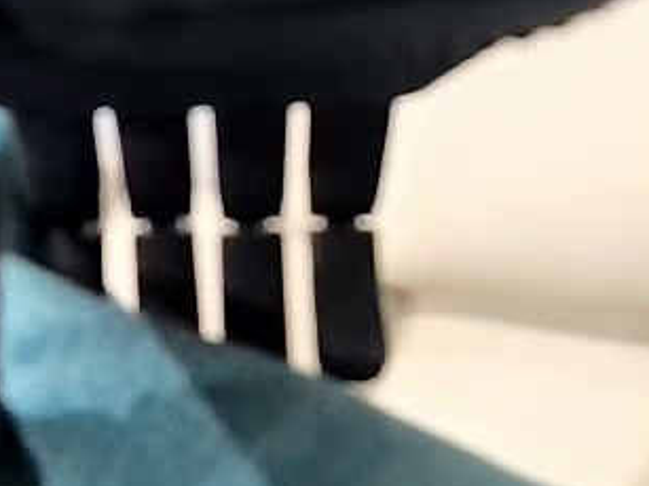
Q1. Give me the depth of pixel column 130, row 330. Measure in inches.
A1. 4.1 inches

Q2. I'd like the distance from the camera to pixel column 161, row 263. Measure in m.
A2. 0.136 metres

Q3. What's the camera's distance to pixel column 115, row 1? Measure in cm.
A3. 6.1 centimetres

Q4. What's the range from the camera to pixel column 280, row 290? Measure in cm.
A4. 13.9 centimetres

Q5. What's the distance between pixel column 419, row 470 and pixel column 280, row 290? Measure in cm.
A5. 5.5 centimetres

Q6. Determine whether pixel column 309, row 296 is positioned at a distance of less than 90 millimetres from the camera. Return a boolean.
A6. false

